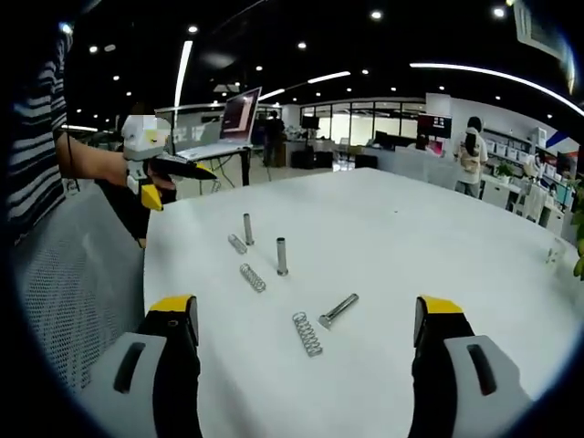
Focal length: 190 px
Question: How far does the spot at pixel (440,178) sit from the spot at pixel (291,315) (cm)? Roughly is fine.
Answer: 114 cm

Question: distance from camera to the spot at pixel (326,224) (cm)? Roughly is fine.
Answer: 43 cm

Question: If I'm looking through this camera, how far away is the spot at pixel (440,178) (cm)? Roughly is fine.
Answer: 90 cm

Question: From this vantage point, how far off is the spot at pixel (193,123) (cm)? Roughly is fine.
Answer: 432 cm

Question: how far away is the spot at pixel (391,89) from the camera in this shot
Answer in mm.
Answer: 3945 mm

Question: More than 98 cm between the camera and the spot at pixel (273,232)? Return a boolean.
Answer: false

